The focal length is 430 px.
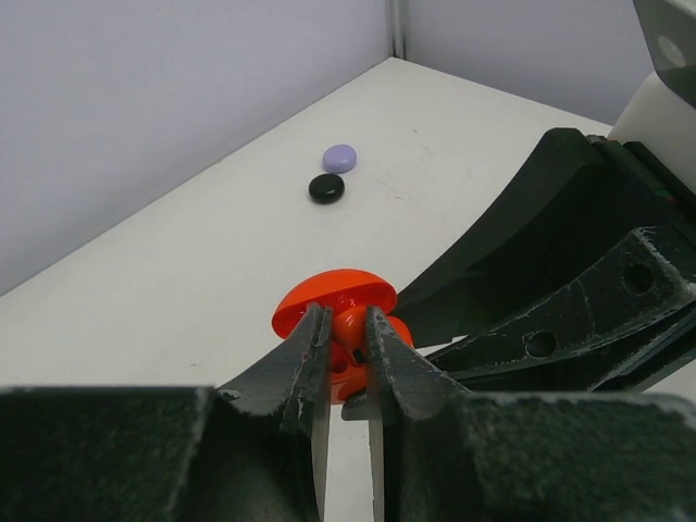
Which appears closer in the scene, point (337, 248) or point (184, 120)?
point (337, 248)

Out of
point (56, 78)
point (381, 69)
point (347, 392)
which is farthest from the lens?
point (381, 69)

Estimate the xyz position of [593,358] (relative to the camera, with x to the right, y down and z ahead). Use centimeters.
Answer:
(7.6, 2.9, 13.2)

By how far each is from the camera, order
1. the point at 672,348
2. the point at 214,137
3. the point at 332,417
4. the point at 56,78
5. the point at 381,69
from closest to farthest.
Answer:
1. the point at 672,348
2. the point at 332,417
3. the point at 56,78
4. the point at 214,137
5. the point at 381,69

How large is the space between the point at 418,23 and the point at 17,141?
672mm

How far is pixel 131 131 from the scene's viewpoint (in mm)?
582

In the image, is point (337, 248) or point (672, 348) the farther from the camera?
point (337, 248)

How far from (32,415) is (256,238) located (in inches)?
20.86

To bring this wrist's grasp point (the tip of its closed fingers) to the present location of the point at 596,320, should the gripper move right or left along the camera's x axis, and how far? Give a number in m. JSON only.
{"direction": "right", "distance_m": 0.070}

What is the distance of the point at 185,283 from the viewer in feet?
1.70

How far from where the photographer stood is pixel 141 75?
556mm

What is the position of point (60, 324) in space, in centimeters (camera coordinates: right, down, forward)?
(-34.5, 7.1, 50.5)

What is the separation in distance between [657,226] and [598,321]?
0.097ft

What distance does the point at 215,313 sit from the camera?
482 mm

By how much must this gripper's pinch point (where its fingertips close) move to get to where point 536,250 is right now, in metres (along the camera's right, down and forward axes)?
(0.070, -0.023, 0.008)

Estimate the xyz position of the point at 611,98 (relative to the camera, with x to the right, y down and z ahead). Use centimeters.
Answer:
(38.3, -24.3, 61.4)

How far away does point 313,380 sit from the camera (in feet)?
0.28

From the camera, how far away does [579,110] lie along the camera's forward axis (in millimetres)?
656

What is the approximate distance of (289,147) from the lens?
672 mm

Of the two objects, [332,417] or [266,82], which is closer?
[332,417]

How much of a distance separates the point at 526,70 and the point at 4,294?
842 mm

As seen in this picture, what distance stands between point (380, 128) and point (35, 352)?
54.9 centimetres

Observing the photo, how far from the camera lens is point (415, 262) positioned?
1.603 feet

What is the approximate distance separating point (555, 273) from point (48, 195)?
0.62 m

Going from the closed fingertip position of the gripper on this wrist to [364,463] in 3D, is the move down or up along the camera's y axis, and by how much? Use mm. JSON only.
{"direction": "down", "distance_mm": 149}

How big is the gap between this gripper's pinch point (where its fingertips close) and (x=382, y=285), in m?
0.02

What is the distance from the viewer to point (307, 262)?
0.51 m
